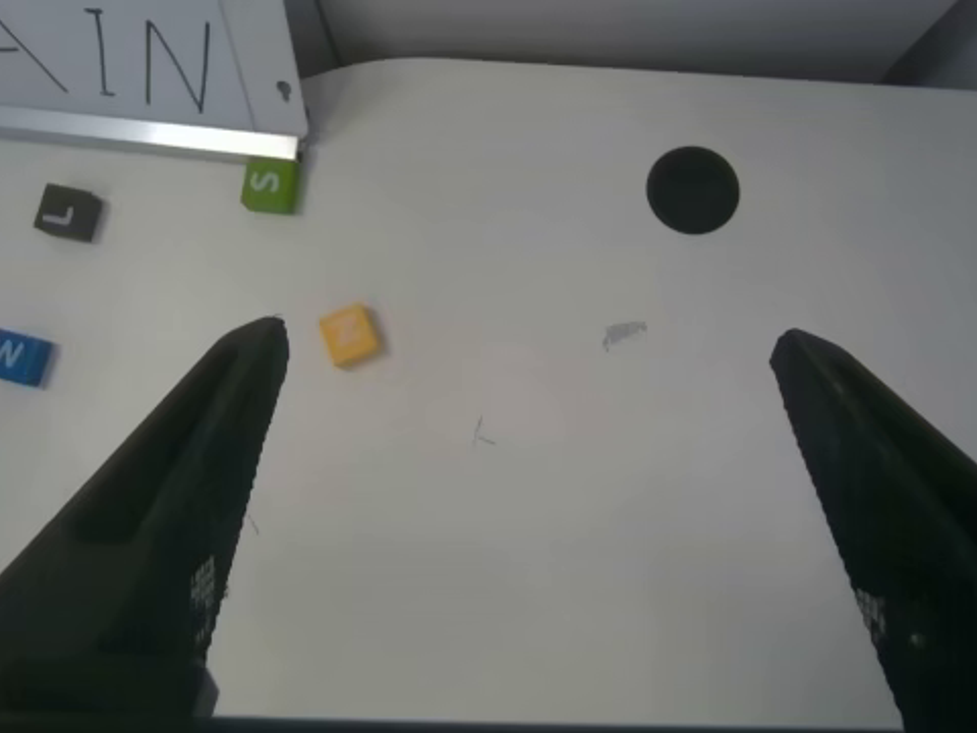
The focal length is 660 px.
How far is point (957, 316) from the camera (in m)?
0.408
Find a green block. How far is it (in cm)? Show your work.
Pixel: (271, 176)
Edges: (245, 186), (298, 186)
Apparent span = 298 - 245 = 53 px
True span ~ 3.3 cm
Depth = focal length * true span / apparent span = 660 * 3.3 / 53 = 41.1 cm
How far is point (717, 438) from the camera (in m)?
0.399
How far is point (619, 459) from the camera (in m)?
0.398
